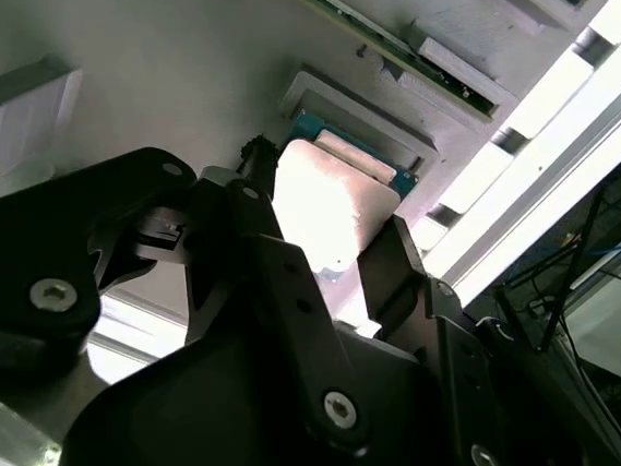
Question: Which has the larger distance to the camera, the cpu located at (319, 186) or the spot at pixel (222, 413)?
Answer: The cpu located at (319, 186).

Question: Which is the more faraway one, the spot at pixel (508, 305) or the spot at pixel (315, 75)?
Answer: The spot at pixel (508, 305).

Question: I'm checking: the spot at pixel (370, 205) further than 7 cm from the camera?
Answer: Yes.

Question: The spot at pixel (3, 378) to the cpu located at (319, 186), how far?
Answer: 10.2 cm.

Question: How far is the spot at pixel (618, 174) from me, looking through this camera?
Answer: 103.4 cm.

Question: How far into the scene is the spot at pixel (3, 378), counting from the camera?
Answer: 5.9 cm.

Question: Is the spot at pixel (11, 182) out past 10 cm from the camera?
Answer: Yes.

